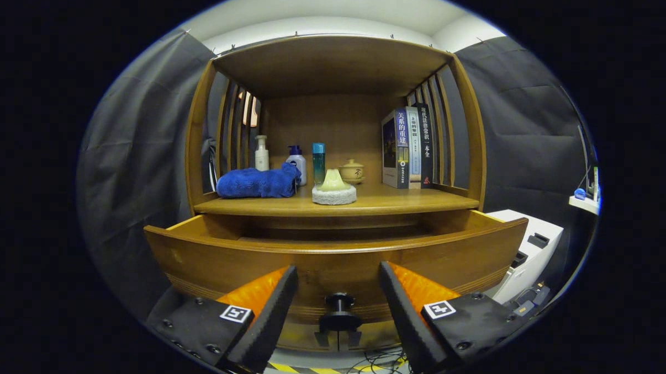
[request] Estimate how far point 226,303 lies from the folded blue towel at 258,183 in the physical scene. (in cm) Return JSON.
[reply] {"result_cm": 29.8}
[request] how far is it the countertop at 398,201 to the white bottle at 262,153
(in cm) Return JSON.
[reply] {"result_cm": 43.8}
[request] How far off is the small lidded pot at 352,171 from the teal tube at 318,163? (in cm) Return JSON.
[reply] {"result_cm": 10.4}
